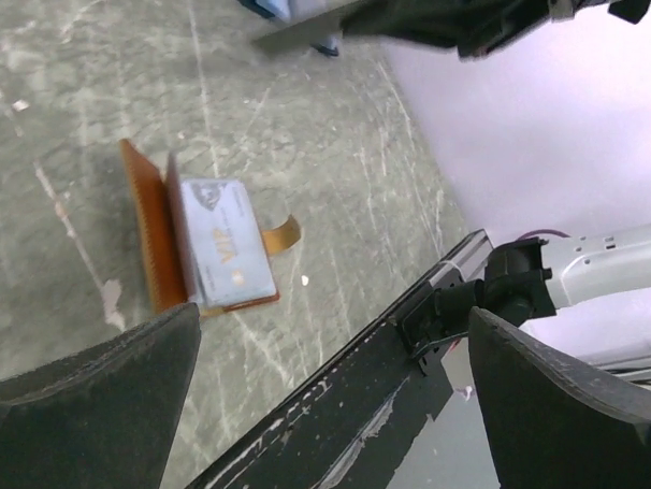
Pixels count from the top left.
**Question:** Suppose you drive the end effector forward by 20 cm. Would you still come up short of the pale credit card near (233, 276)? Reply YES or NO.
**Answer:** NO

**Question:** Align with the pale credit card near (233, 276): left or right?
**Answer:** left

